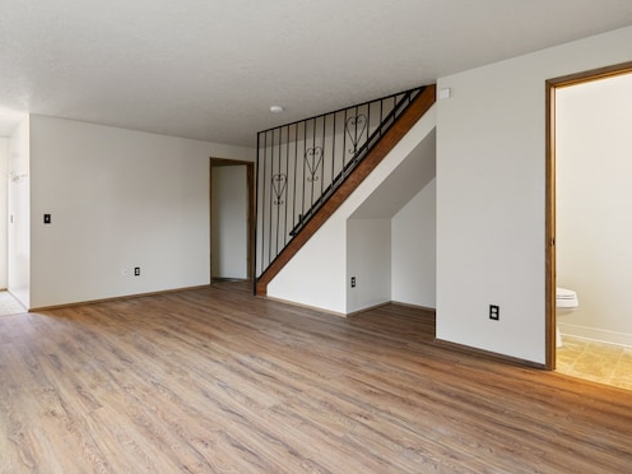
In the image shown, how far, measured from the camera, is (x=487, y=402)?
7.86 ft

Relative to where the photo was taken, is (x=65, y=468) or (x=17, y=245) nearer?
(x=65, y=468)

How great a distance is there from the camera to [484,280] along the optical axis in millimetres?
3151

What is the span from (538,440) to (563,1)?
2340 millimetres

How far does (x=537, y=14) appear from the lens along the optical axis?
2.33 meters

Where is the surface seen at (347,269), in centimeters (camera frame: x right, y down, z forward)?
(33, 36, 432)

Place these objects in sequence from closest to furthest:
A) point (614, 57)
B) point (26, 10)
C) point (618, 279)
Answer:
point (26, 10)
point (614, 57)
point (618, 279)

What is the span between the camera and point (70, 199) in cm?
449

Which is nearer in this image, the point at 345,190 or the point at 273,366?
the point at 273,366

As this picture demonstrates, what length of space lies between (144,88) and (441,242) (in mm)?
3013

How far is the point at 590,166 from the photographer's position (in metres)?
3.73

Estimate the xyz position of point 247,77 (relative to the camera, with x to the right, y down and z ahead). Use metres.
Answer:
(-0.59, -1.37, 3.20)

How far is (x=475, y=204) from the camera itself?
3.18m

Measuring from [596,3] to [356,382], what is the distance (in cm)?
266

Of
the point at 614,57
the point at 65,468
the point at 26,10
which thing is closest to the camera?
the point at 65,468

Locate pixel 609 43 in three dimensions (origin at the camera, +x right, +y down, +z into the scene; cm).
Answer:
(190, -126, 260)

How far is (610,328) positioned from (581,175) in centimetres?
141

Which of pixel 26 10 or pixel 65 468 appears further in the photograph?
pixel 26 10

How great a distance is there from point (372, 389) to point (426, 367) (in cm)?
59

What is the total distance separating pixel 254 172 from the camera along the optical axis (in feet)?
21.6

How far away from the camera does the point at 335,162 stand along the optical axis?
5.58 meters

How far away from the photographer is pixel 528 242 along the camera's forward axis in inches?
116

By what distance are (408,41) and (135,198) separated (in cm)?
406
